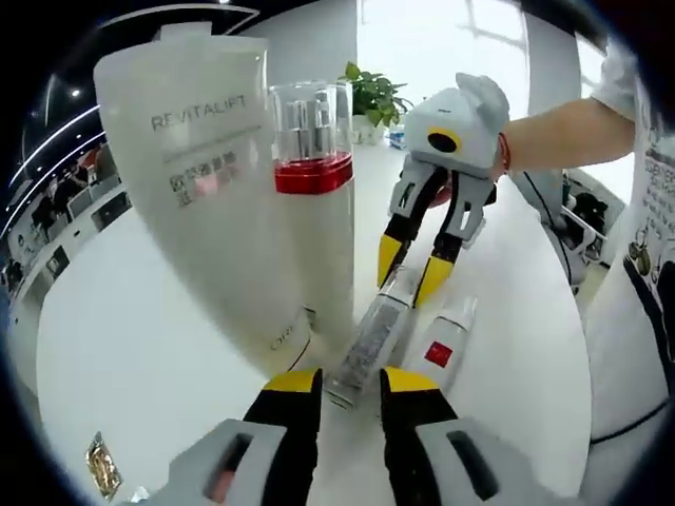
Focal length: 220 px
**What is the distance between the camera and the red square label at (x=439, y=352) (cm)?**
12.5 cm

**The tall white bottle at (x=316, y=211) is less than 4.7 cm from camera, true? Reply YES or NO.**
NO

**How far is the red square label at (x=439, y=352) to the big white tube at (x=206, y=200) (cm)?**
14.2 cm

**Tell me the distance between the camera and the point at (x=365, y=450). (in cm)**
10.2 cm

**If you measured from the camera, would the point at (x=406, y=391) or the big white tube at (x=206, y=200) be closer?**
the big white tube at (x=206, y=200)

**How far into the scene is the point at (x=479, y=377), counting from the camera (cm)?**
13.3 cm

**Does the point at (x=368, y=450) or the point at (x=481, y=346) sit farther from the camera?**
the point at (x=481, y=346)

